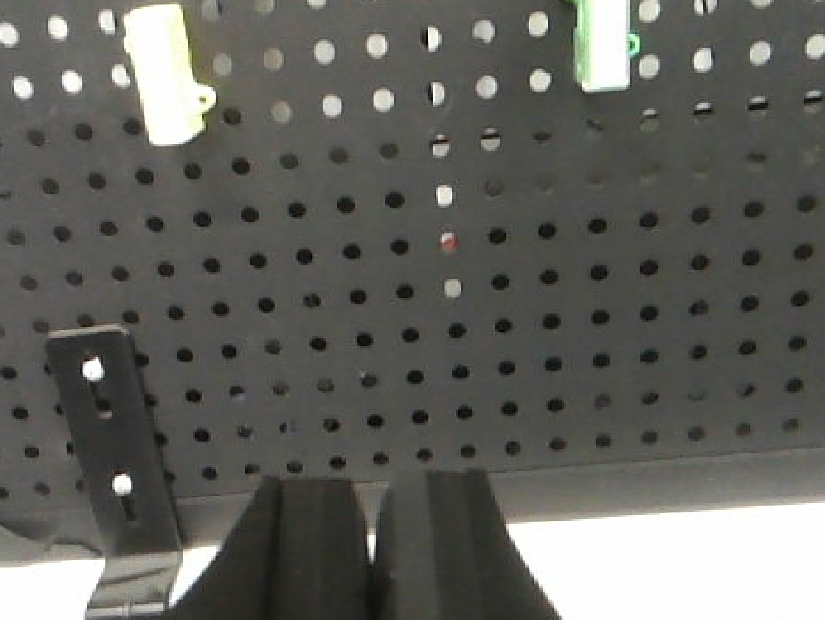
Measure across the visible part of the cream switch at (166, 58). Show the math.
True size ≈ 3.9 cm
Endpoints: (153, 5), (188, 141)
Size in pixels = √((188 - 153)² + (141 - 5)²) = 140 px
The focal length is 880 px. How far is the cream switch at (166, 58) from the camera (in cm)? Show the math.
Depth = focal length × true size / size in pixels = 880 × 3.9 / 140 = 24.5 cm
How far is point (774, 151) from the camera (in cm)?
27.4
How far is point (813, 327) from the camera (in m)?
0.295
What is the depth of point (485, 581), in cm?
8.7
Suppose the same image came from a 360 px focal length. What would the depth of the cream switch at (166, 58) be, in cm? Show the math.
Depth = focal length × true size / size in pixels = 360 × 3.9 / 140 = 10.0 cm
